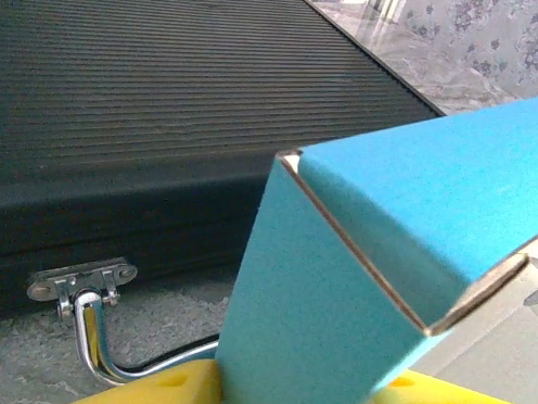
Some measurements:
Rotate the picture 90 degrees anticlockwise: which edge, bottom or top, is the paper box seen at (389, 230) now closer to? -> top
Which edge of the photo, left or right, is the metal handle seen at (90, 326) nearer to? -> left
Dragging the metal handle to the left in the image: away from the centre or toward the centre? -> away from the centre
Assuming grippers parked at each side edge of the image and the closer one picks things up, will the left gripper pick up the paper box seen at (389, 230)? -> no
